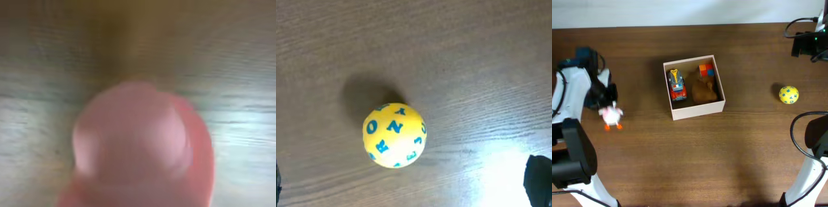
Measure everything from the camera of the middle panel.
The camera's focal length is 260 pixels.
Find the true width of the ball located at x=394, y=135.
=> About 6.2 centimetres across.
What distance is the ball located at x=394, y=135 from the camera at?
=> Around 24.6 centimetres.
